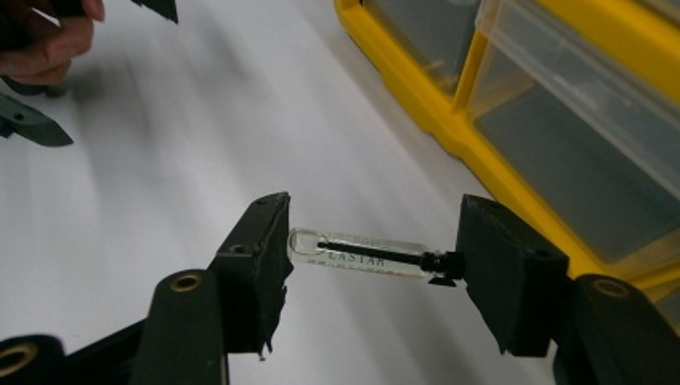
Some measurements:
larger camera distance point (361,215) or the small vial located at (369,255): point (361,215)
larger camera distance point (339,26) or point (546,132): point (339,26)
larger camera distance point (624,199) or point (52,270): point (52,270)
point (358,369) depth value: 17 cm
